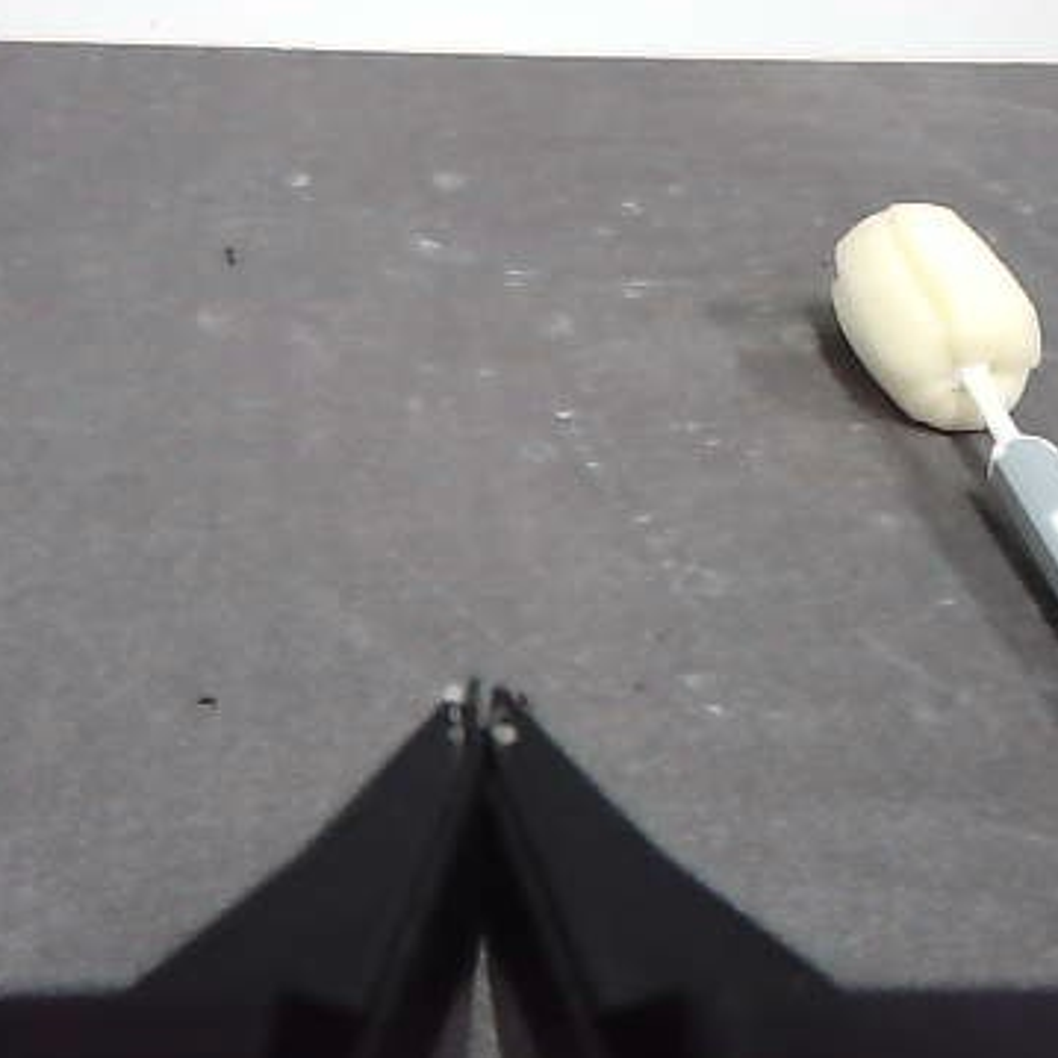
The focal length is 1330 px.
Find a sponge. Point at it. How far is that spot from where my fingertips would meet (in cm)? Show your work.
Where the fingertips would meet: at (478, 734), depth ≈ 13.3 cm
Sponge: at (923, 299), depth ≈ 40.7 cm
Ahead = object depth − fingertip depth = 40.7 − 13.3 = 27.4 cm
Right of the fingertips ≈ 13.5 cm
Down from the fingertips ≈ -7.7 cm
Straight-line distance = √(ahead² + right² + down²) = √(27.4² + 13.5² + (-7.7)²) = 31.5 cm
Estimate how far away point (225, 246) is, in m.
0.510
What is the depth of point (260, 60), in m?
0.708
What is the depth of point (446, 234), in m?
0.536
